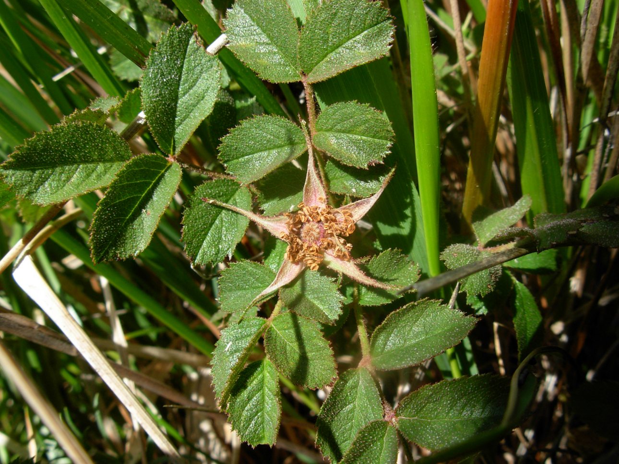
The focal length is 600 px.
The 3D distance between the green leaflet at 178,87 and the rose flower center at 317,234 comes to 38 millimeters.
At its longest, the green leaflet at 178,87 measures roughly 24 millimeters.
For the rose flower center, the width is 12 millimeters.
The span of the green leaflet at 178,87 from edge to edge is 14 millimeters.
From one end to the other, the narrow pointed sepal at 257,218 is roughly 16 millimeters.
